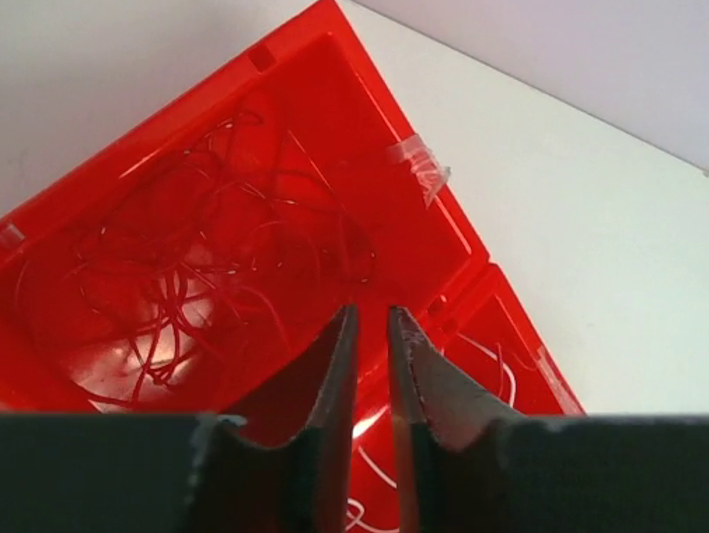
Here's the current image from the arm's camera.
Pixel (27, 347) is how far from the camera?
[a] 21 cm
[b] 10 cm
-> a
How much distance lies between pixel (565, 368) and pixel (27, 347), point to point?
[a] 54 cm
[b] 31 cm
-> b
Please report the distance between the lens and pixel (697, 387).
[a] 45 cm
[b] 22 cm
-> a
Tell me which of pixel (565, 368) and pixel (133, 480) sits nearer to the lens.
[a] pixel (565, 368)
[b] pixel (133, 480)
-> b
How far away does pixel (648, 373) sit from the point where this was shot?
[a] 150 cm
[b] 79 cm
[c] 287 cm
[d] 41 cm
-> d
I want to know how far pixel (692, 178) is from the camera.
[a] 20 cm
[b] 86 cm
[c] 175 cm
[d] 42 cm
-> d
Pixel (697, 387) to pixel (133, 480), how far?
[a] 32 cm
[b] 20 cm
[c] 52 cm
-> c
